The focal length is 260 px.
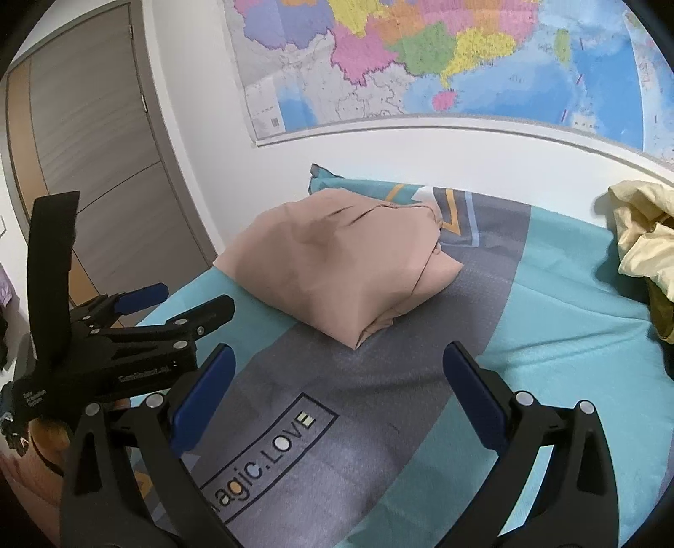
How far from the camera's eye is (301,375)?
0.708 ft

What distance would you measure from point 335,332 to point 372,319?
0.04 metres

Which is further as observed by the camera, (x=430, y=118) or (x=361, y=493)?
(x=430, y=118)

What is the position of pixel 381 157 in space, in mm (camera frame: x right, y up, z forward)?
(75, 199, 402)

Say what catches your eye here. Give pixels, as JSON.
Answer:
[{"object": "wooden wardrobe door", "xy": [84, 168]}]

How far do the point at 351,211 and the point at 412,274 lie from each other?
0.15 metres

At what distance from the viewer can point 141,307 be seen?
7.44 inches

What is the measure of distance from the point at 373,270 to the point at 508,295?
0.15 m

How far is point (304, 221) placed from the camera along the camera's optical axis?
14.29 inches

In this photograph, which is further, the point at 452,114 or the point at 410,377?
the point at 452,114

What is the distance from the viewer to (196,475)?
0.14 m

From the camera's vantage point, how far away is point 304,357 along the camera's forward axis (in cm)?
23.2

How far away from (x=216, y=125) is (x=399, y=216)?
0.77 metres

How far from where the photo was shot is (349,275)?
0.782ft

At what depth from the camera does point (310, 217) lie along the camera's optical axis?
36.7 centimetres

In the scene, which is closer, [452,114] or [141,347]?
[141,347]

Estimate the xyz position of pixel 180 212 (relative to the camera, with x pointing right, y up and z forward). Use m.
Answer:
(-0.831, 0.332, 1.159)

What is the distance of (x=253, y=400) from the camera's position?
203 millimetres
